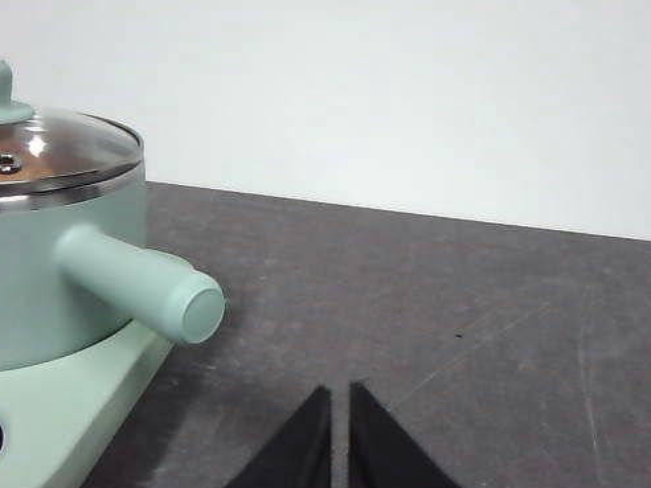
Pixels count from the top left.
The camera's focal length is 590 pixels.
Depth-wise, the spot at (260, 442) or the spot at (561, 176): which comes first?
The spot at (260, 442) is closest.

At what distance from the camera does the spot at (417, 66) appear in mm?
About 664 millimetres from the camera.

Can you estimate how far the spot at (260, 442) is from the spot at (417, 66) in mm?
About 472 millimetres apart.

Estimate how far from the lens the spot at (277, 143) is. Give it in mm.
I'd estimate 716 millimetres.

